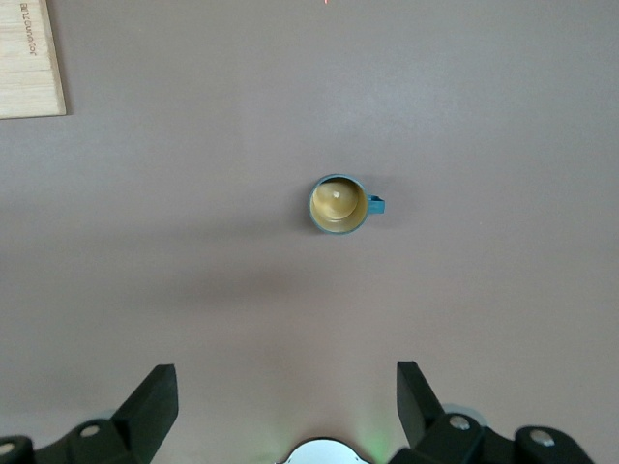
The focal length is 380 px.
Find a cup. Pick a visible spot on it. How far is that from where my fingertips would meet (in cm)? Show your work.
Where the fingertips would meet: at (287, 369), depth ≈ 16.4 cm
Cup: at (340, 205), depth ≈ 60.1 cm
Ahead = object depth − fingertip depth = 60.1 − 16.4 = 43.7 cm
Right of the fingertips ≈ 5.7 cm
Down from the fingertips ≈ -10.5 cm
Straight-line distance = √(ahead² + right² + down²) = √(43.7² + 5.7² + (-10.5)²) = 45.3 cm
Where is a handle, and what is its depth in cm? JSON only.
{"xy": [374, 203], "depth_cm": 55.8}
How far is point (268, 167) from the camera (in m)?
0.59
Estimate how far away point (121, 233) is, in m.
0.63
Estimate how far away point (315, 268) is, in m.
0.63
